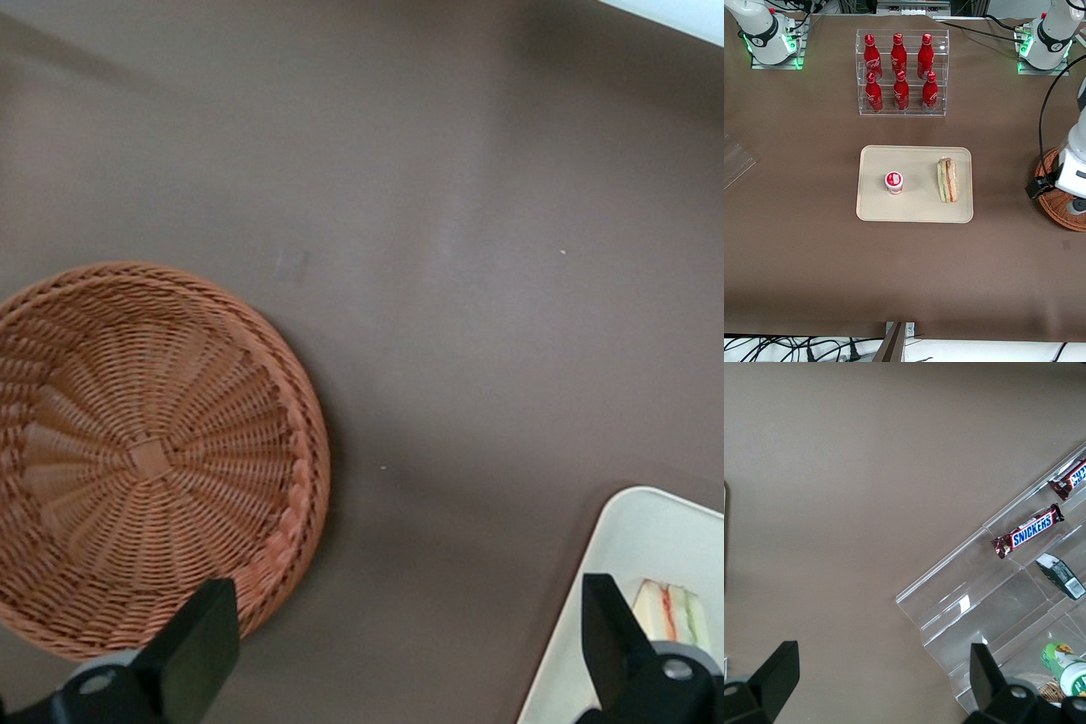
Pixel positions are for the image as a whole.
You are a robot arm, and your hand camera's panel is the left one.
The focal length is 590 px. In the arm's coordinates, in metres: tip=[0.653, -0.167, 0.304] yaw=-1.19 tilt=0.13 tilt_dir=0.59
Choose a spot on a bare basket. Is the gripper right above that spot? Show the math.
Bare basket: at (130, 455)
Spot straight below the gripper: (443, 420)
Offset right in the image ~ -0.246 m
Offset up in the image ~ -0.023 m
Image right, in the arm's axes = (cos(yaw), sin(yaw)) = (cos(-1.19), sin(-1.19)) = (0.372, -0.928)
Image up, in the arm's axes = (-sin(yaw), cos(yaw)) = (0.928, 0.372)
Move = offset right * image right + offset up * image up = -0.246 * (0.372, -0.928) + (-0.023) * (0.928, 0.372) = (-0.113, 0.220) m
Target = tip + move = (0.653, -0.167) + (-0.113, 0.220) = (0.540, 0.053) m
Distance to move = sqrt((-0.113)**2 + 0.220**2) = 0.247 m
Lined up (within 0.02 m)? 0.247 >= 0.02, so no
